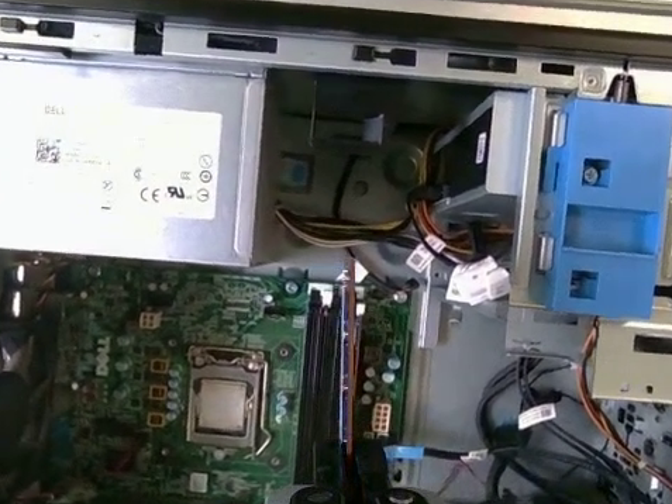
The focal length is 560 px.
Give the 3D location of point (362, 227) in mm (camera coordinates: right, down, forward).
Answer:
(17, -16, 372)

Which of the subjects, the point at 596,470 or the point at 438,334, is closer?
the point at 596,470

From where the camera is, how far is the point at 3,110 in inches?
8.68

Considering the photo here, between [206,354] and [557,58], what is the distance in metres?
0.261

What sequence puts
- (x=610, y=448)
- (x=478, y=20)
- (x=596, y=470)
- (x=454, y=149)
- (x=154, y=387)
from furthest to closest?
(x=610, y=448), (x=154, y=387), (x=596, y=470), (x=454, y=149), (x=478, y=20)

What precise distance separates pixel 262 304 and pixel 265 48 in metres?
0.189

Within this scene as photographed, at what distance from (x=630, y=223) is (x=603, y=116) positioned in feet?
0.142

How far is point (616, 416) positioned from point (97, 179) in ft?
1.173

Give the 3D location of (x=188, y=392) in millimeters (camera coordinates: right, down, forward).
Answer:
(-99, 94, 363)

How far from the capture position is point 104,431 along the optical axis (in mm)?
361

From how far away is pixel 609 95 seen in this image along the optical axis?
227 millimetres

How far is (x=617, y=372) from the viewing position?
22.9 centimetres

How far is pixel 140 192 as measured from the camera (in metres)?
0.223

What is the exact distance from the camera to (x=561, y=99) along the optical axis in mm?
227

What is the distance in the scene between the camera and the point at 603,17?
0.215 m

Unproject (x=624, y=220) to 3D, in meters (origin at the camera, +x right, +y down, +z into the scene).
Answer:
(0.113, -0.012, 0.226)

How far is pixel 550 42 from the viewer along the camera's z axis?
0.216 m

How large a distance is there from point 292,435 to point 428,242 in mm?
157

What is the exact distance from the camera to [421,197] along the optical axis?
0.318 m

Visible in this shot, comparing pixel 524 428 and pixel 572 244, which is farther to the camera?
pixel 524 428

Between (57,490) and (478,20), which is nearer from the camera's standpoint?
(478,20)

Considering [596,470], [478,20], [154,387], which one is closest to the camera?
[478,20]

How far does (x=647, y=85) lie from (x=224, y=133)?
0.165 meters
